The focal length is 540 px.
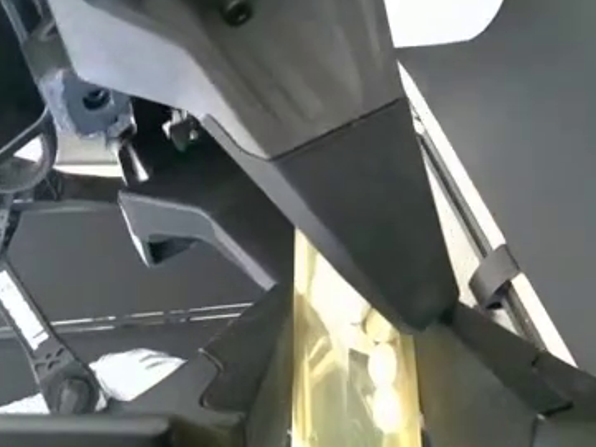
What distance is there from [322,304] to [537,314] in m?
0.333

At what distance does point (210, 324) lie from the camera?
212.2cm

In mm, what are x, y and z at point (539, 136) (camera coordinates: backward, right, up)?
(-369, 168, 61)

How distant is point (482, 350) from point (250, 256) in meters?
0.069

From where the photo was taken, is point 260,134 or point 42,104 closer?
point 260,134

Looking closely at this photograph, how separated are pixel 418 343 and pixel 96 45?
7.7 centimetres

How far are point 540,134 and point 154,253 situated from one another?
29.2 centimetres

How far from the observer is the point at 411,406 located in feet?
0.304

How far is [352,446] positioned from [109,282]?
7.151 feet

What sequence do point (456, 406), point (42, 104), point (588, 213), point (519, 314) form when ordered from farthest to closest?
1. point (519, 314)
2. point (588, 213)
3. point (42, 104)
4. point (456, 406)

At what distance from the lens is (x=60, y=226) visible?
2209 millimetres

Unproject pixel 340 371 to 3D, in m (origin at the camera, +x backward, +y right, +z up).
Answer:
(-0.093, 0.007, -0.026)

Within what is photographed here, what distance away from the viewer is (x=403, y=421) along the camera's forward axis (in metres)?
0.092

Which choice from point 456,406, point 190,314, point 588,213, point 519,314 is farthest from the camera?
point 190,314

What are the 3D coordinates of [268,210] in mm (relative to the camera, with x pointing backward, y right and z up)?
(-137, -8, 3)

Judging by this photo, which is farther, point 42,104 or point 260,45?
point 42,104

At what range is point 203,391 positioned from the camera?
63 mm

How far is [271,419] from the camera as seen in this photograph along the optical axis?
7.3cm

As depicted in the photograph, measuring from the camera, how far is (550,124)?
0.360 m

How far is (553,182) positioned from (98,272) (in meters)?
2.037

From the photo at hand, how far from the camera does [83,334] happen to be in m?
2.008

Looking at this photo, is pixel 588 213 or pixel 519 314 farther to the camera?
pixel 519 314

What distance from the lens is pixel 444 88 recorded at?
1.516 ft
